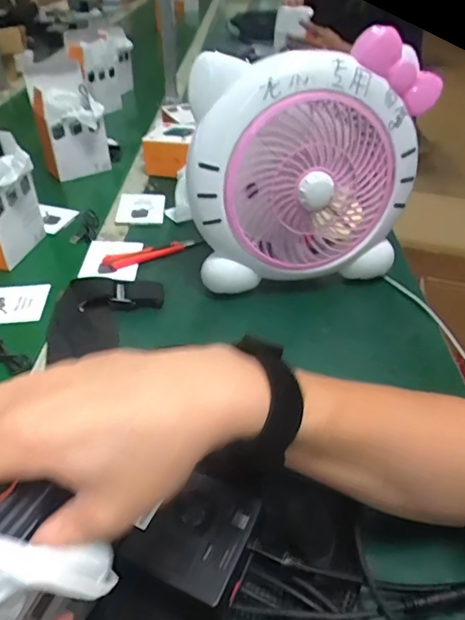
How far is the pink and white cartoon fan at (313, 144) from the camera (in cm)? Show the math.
Edges: (373, 25), (371, 278)
Actual size ≈ 28.4 cm
Size in the image = √((373 - 371)² + (278 - 25)²) = 253 px
Focal length ≈ 470 px
Distance from the camera = focal length × actual size / size in the image = 470 × 28.4 / 253 = 52.8 cm
